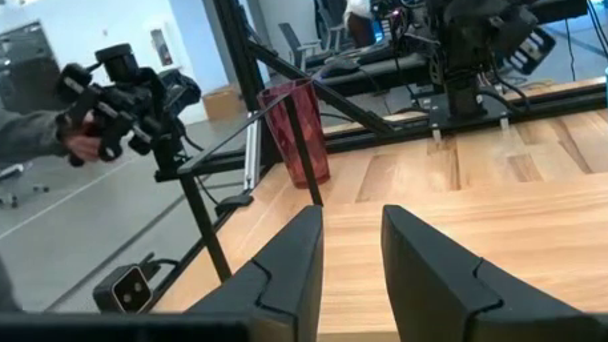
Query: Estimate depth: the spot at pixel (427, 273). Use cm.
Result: That's 7.8 centimetres.
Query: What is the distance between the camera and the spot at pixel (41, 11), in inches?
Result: That's 183.7 inches.
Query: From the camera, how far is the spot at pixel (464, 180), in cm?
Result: Maybe 55.6 centimetres.
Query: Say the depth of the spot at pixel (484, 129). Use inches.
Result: 27.6 inches from the camera.
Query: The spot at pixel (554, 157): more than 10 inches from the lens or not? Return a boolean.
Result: true
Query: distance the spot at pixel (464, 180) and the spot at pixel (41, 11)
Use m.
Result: Straight line: 5.403 metres.
